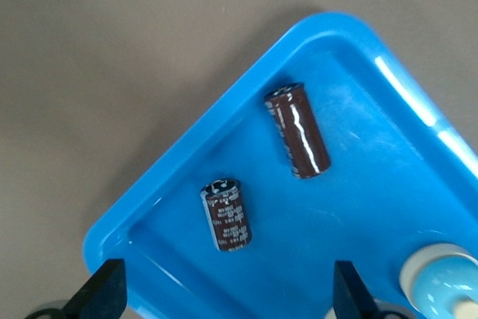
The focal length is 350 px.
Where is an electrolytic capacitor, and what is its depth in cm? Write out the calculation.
Pixel: (286, 102)
Edge pixels: (282, 88), (313, 175)
Apparent span = sqrt((313 - 282)^2 + (175 - 88)^2) = 92 px
Real span ≈ 6.3 cm
Distance = focal length * real span / apparent span = 350 * 6.3 / 92 = 24.0 cm
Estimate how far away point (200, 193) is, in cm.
27.5
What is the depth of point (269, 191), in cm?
27.5
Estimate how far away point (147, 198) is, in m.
0.244
